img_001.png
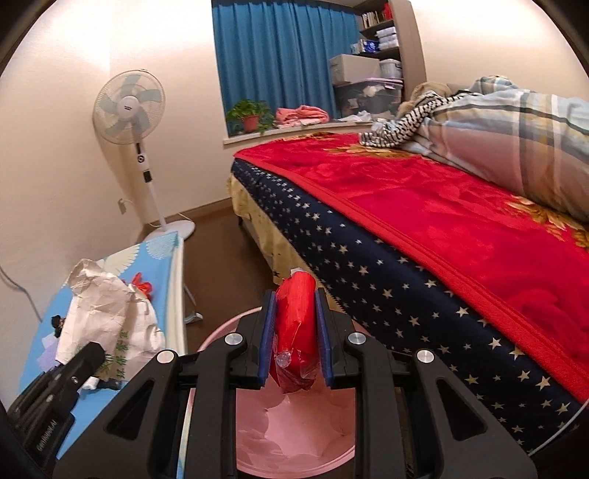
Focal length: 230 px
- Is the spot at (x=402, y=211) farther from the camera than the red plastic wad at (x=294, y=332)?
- yes
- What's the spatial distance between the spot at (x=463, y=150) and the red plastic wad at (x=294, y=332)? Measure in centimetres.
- Close to 55.1 cm.
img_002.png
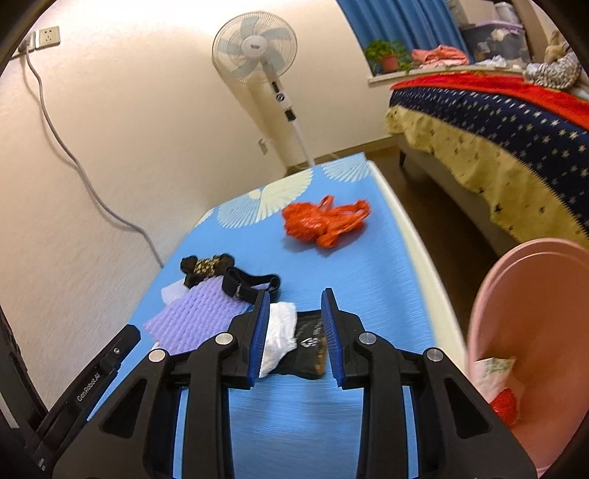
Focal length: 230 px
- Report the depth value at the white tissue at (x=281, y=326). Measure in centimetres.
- Maybe 18.7 cm.
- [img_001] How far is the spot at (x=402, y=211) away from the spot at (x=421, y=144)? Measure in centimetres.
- Close to 46.8 cm.
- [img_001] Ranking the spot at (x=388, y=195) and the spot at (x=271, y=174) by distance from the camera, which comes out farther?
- Probably the spot at (x=271, y=174).
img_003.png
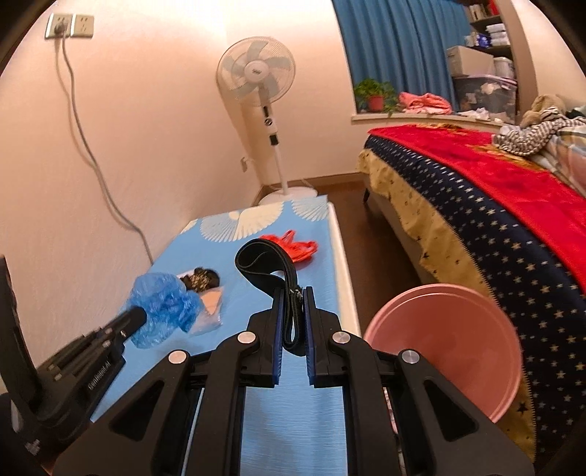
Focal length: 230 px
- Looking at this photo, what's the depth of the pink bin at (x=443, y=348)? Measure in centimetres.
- About 32.6 cm from the camera.
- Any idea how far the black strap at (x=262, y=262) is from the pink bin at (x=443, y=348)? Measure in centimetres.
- 41.6 cm or so.
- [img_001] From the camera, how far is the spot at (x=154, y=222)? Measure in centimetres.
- I'd estimate 143.2 cm.
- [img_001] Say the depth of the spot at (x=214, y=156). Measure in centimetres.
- Around 144.3 cm.
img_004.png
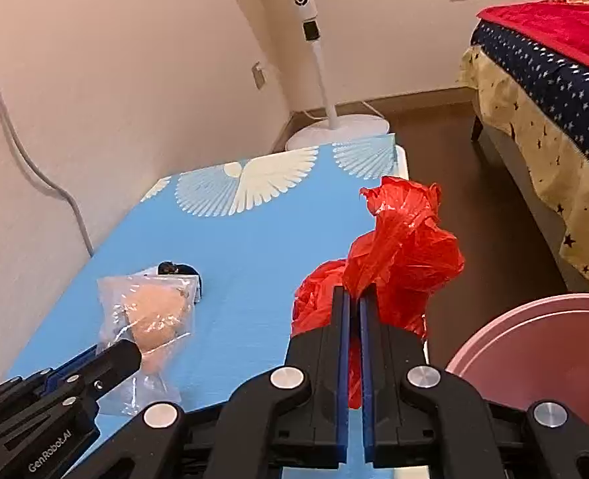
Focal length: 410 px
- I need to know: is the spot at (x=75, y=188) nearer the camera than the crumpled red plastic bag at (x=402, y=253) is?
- no
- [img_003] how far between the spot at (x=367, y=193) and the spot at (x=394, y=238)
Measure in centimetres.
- It comes to 38.2 cm.
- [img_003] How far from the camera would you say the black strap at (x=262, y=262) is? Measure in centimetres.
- Around 12.5 cm.
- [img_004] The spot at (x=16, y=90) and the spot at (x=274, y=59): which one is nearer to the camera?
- Looks like the spot at (x=16, y=90).
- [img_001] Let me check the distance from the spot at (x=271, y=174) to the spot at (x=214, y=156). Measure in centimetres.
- Close to 112.2 cm.
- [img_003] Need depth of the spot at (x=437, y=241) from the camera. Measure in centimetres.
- Its depth is about 42.2 cm.
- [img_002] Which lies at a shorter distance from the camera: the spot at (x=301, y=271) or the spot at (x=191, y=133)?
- That's the spot at (x=301, y=271).
